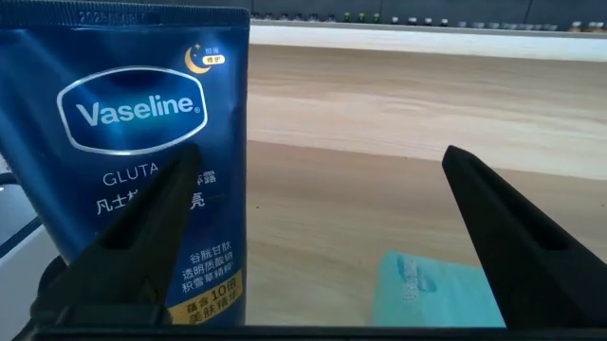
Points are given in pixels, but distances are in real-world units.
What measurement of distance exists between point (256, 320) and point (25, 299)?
146mm

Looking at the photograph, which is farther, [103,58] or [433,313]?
[433,313]

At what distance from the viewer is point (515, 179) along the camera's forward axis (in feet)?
1.204

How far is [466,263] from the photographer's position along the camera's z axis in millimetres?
250

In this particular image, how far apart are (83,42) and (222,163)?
6.2 centimetres

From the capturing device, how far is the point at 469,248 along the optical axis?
0.864 feet

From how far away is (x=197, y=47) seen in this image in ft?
0.372

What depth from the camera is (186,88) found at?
115mm

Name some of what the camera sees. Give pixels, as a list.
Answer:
- teal pack [436,294]
- tube [142,142]

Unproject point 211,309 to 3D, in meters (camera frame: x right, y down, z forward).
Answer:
(-0.041, 0.063, 0.140)

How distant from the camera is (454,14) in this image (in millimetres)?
1657

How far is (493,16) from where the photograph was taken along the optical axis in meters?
1.616

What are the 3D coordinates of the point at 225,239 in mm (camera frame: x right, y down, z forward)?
(-34, 31, 139)

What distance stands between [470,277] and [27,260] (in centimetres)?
30.2

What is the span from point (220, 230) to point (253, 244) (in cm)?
13.4

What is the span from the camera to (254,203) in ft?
1.017
